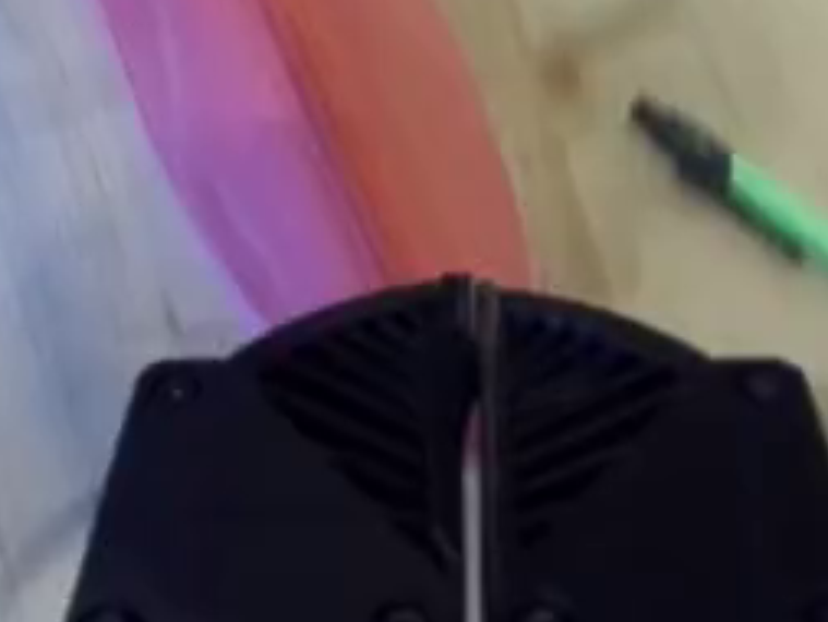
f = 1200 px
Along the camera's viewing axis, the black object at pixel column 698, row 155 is 336 mm out.
